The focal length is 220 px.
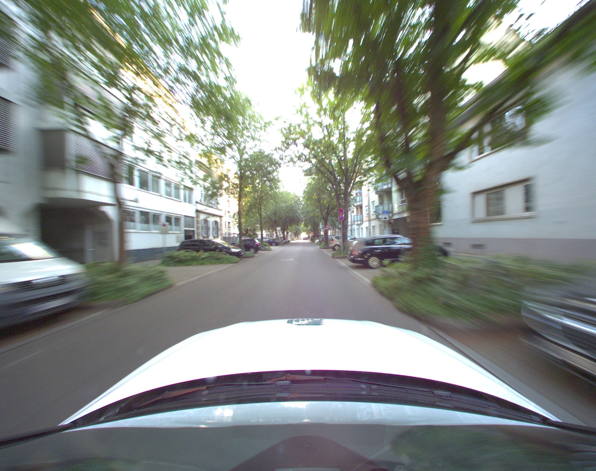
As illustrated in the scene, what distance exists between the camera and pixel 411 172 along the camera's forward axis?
5.11 metres

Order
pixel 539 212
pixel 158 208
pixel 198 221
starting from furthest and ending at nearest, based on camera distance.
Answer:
pixel 198 221 > pixel 158 208 > pixel 539 212

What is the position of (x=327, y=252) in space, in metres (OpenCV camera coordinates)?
(2.31, 1.64, 20.56)

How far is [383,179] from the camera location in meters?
5.92

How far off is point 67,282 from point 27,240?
1652mm

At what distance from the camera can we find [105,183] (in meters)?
11.3

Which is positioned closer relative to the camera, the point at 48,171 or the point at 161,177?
the point at 161,177

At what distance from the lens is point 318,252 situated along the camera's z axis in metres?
20.5

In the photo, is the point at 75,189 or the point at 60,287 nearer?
the point at 60,287

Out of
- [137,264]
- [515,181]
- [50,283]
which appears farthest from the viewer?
[515,181]

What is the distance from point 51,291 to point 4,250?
1.11 metres

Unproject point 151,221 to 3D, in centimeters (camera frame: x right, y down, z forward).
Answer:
(-1123, -91, 1663)

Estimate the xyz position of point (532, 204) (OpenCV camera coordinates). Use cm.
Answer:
(870, -112, 841)

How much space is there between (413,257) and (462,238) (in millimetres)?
9425

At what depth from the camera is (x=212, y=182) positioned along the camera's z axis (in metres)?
14.7

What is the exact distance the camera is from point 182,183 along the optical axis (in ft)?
36.7

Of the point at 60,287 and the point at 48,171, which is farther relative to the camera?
the point at 48,171

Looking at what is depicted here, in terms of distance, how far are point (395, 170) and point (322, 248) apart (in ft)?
71.7

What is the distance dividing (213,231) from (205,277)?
19766 millimetres

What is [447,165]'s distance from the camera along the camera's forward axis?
5.39 metres

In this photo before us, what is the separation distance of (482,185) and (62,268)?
50.1 feet

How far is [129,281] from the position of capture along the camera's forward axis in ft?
19.2

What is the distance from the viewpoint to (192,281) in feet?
26.2
